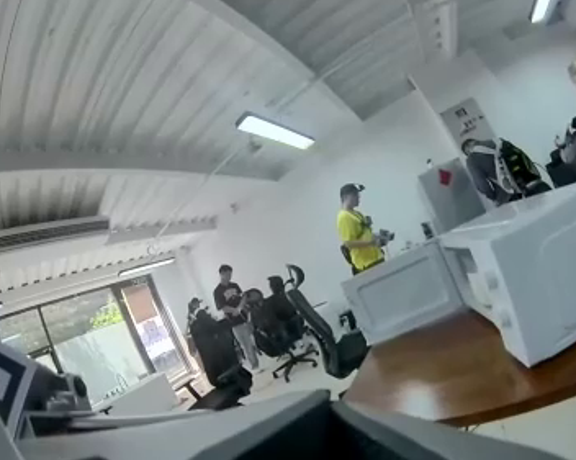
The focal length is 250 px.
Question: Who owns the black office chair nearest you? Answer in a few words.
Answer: Can't tell from a photo.

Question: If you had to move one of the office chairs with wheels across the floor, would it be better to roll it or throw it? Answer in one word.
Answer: Roll

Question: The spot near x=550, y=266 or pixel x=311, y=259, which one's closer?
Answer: spot near x=550, y=266

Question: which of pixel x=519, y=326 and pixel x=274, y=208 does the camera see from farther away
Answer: pixel x=274, y=208

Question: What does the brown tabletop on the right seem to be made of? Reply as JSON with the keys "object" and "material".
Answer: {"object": "brown tabletop", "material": "wood"}

